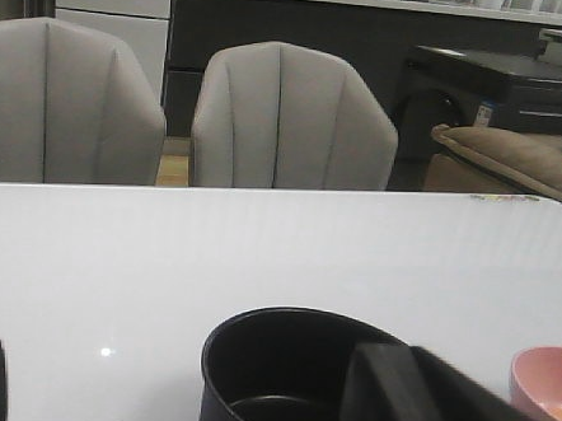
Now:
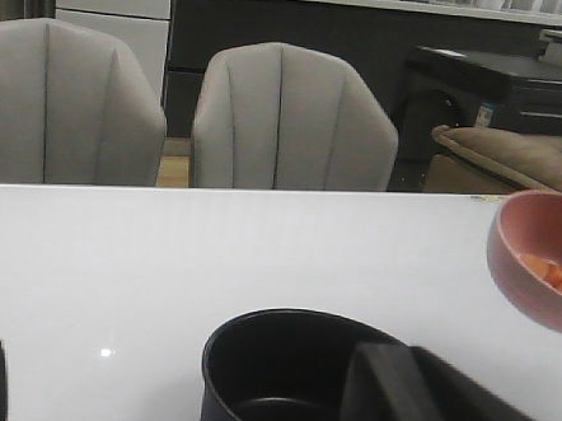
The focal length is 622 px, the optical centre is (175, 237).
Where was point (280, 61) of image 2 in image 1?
[279, 61]
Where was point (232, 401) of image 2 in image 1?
[231, 399]
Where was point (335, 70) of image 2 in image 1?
[334, 69]
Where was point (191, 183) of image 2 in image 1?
[191, 182]
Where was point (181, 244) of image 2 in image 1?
[180, 243]
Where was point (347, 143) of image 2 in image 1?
[347, 142]
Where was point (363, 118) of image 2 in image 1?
[362, 118]
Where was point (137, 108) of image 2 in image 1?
[137, 107]
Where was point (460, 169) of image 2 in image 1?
[460, 168]
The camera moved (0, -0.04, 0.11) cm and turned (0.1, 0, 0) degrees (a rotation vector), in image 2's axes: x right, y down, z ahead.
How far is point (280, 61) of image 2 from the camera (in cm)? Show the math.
Same point in image 1: (279, 61)
Lens distortion: small
Corrected for the turn = (279, 61) rotated by (-0.1, 0, 0) degrees = (279, 62)
Disparity in x = 279 - 280 = -1 px, too small to triangulate
Depth ≈ 137.0 cm
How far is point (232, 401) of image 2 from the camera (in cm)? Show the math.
Same point in image 1: (231, 399)
Lens distortion: small
Corrected for the turn = (231, 399) rotated by (-0.1, 0, 0) degrees = (231, 400)
Disparity in x = 231 - 232 = -1 px, too small to triangulate
Depth ≈ 49.1 cm
